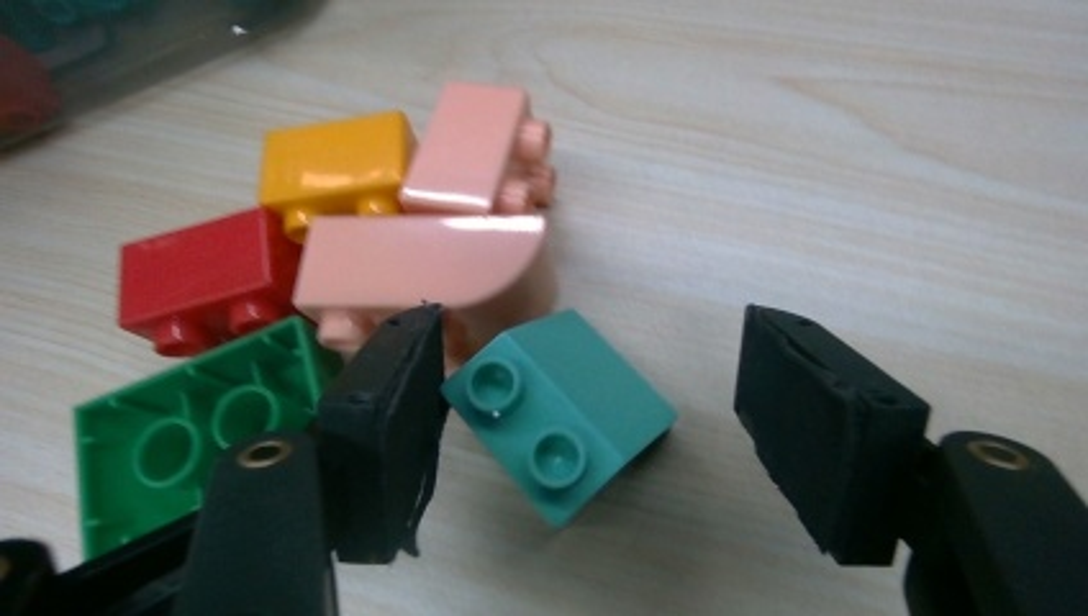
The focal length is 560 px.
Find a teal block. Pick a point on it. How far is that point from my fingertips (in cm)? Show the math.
Where the fingertips would meet: at (586, 340), depth ≈ 11.2 cm
Teal block: at (565, 414), depth ≈ 9.2 cm
Forward = object depth - fingertip depth = 9.2 - 11.2 = -2.0 cm
Right of the fingertips ≈ -0.5 cm
Down from the fingertips ≈ 1.1 cm
Distance = √(forward² + right² + down²) = √((-2.0)² + (-0.5)² + 1.1²) = 2.3 cm
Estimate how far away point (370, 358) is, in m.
0.07
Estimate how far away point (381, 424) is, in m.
0.06
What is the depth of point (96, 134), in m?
0.17
